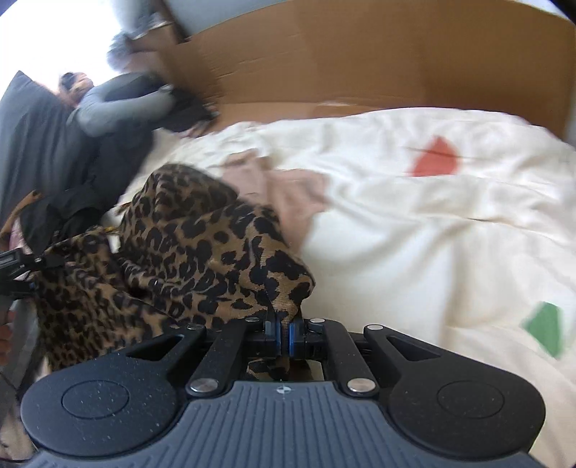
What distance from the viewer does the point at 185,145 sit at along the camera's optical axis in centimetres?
49.2

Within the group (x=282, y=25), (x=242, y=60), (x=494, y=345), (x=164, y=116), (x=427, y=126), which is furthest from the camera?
(x=164, y=116)

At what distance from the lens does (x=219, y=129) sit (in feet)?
1.842

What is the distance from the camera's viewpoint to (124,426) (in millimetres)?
39

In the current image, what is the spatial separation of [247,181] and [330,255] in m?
0.170

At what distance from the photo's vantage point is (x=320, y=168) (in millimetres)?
325

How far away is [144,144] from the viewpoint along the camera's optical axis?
18.79 inches

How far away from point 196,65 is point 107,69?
327 mm

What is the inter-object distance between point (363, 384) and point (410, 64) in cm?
41.5

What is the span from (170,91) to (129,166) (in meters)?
0.285

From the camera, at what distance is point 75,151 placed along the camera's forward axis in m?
0.515

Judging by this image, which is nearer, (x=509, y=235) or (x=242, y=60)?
(x=509, y=235)

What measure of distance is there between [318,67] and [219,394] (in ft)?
1.658

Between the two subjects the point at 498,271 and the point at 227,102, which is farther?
the point at 227,102

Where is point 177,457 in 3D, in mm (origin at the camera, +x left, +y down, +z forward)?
(21, 40, 35)

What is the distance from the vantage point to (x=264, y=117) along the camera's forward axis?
0.516 m

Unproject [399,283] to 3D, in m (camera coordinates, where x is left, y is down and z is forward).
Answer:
(-0.096, 0.034, 0.216)

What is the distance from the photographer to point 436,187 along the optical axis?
246 mm

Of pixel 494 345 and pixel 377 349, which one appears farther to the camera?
pixel 494 345

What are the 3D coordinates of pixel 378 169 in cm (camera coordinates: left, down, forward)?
(-10.6, -8.8, 29.2)

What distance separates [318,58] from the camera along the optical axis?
38.8 cm

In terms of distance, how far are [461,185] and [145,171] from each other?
0.551 m

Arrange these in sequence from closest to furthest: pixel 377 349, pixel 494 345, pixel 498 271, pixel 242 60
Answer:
pixel 377 349, pixel 494 345, pixel 498 271, pixel 242 60
